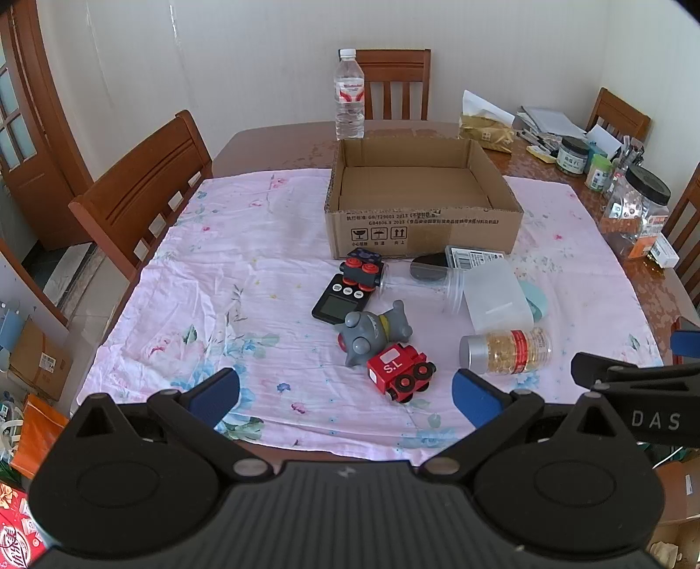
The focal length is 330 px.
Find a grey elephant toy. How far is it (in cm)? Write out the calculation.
Location: (365, 335)
Opposite edges: (339, 343), (407, 322)
Size in the image = sqrt((407 - 339)^2 + (343 - 322)^2) = 71 px
Actual size ≈ 7.1 cm
Depth = focal length * actual size / size in the image = 330 * 7.1 / 71 = 33.0 cm
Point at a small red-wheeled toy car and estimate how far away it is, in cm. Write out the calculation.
Location: (399, 372)
Opposite edges: (378, 388), (425, 354)
Size in the image = sqrt((425 - 378)^2 + (388 - 354)^2) = 58 px
Actual size ≈ 5.5 cm
Depth = focal length * actual size / size in the image = 330 * 5.5 / 58 = 31.3 cm
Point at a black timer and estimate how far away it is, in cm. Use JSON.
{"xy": [341, 299], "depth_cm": 37.6}
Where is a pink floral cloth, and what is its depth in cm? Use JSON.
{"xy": [234, 281], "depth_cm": 40.8}
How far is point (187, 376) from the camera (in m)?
0.323
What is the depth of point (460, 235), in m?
0.388
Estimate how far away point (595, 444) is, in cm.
5.5
